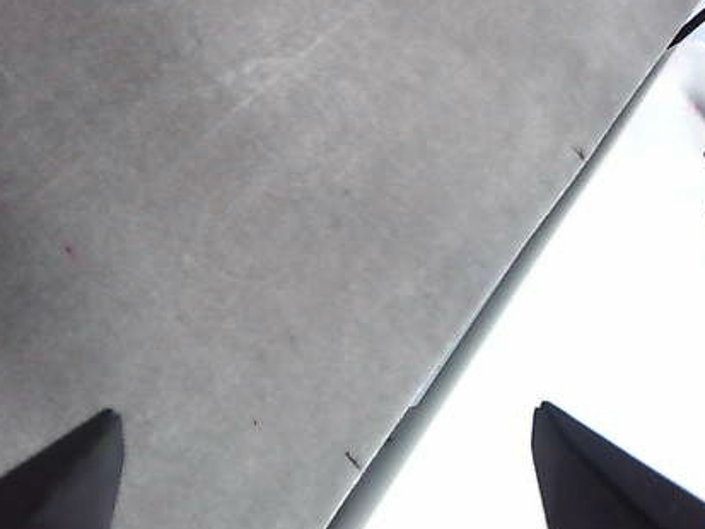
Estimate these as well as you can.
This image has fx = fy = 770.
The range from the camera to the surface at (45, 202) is 11.2 inches.
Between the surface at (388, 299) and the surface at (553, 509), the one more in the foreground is the surface at (553, 509).
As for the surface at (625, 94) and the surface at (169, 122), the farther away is the surface at (625, 94).
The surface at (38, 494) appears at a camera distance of 3.7 inches.
